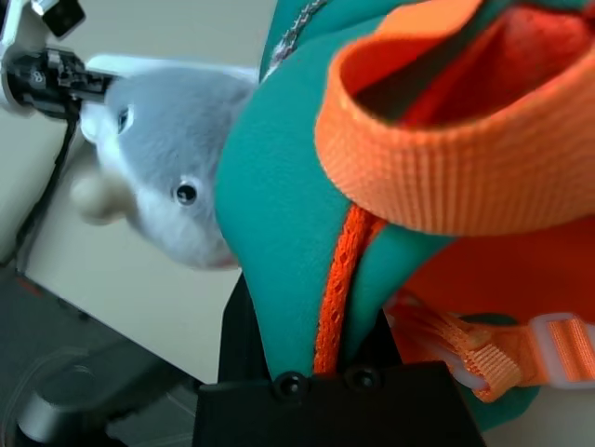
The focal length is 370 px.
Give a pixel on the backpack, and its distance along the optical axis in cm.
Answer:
(297, 234), 7.0 cm

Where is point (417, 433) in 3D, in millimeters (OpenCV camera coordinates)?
(20, 34, 59)

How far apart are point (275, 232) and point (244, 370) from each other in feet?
0.103

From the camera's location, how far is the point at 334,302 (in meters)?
0.068

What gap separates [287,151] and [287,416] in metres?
0.048

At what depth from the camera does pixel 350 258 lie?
6.7cm

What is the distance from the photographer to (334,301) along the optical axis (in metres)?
0.068

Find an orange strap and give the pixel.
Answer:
(437,158)

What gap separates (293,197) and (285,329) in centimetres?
2.6

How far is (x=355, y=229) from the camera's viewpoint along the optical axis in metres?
0.066

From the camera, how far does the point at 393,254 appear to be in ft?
0.221

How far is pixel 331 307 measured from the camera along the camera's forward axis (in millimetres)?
69

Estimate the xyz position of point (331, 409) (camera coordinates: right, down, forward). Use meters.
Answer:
(0.007, 0.031, 0.061)

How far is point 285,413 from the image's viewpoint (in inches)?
2.42

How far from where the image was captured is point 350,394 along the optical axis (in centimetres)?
6.3
